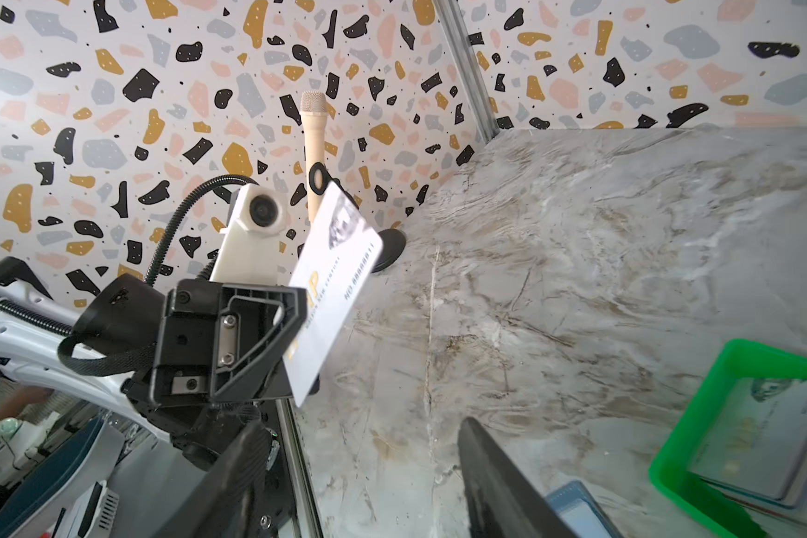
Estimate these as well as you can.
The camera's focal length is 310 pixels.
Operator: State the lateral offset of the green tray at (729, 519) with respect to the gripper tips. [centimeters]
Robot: 25.0cm right
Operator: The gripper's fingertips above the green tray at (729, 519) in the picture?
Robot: yes
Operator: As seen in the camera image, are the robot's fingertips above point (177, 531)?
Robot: yes
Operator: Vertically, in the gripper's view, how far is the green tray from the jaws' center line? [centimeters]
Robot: 15.7cm down
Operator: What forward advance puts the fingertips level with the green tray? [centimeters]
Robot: 5.6cm
